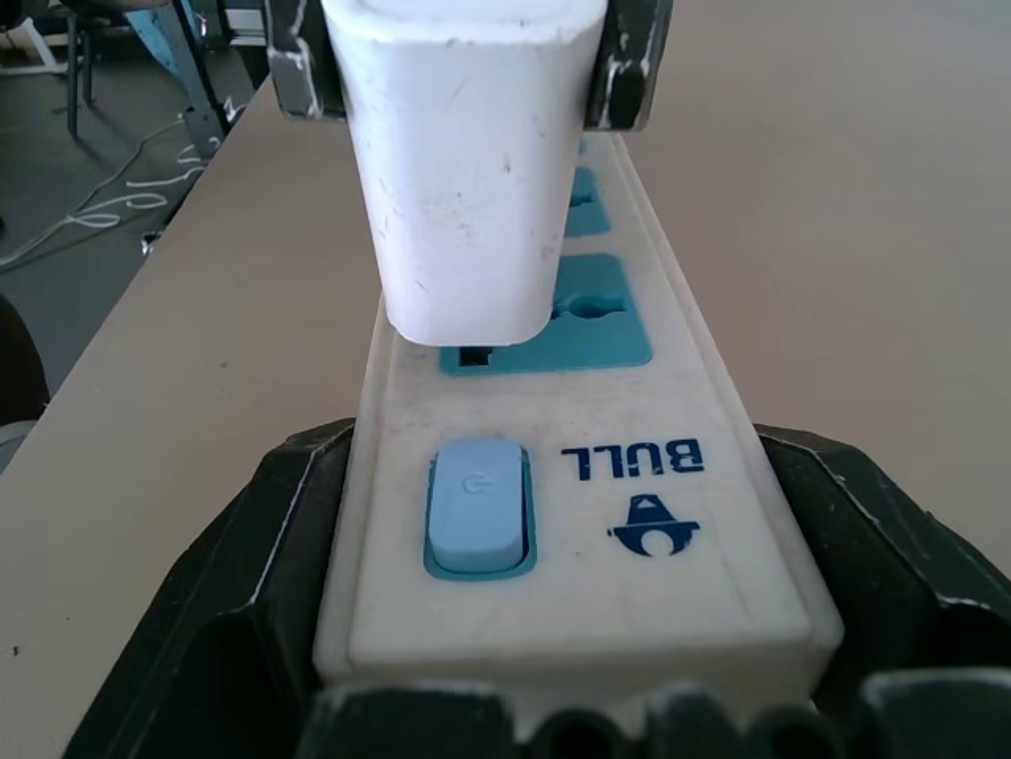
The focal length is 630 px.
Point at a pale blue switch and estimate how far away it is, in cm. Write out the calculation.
Location: (476, 506)
Opposite edges: (430, 505), (523, 505)
Span in pixels = 523 - 430 = 93 px
Real span ≈ 1.1 cm
Depth = focal length × real span / span in pixels = 630 × 1.1 / 93 = 7.5 cm
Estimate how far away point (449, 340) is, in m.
0.09
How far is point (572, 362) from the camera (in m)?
0.10
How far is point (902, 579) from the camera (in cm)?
6.0
